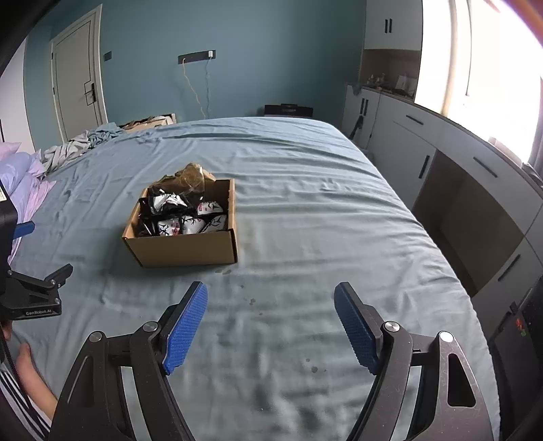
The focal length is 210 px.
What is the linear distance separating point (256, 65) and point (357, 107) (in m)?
0.957

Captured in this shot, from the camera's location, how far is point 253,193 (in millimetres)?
469

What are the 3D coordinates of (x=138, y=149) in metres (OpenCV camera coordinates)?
(-0.559, -0.306, 0.715)

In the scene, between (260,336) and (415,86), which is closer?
(260,336)

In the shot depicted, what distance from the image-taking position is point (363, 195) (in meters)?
0.478

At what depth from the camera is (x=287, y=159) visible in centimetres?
59.6

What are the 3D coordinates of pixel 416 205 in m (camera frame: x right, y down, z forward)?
(0.836, -0.098, 0.997)

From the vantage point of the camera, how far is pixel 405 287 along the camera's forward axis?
0.283 m

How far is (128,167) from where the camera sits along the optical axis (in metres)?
0.587

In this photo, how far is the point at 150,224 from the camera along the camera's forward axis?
29.8cm

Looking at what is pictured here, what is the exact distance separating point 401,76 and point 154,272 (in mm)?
2133

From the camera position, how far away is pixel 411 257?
1.088 feet

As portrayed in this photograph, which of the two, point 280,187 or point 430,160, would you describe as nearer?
point 280,187

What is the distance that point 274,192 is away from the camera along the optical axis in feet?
1.555

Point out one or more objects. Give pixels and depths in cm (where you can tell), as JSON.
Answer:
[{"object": "crumpled brownish clear wrapper", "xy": [191, 178]}, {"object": "blue bed sheet", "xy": [306, 210], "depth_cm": 42.9}, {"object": "door", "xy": [77, 71]}, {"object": "open cardboard box", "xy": [185, 249], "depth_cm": 28.9}]

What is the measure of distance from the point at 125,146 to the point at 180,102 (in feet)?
3.757

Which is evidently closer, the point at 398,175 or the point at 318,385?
the point at 318,385

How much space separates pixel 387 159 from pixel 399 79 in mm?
937
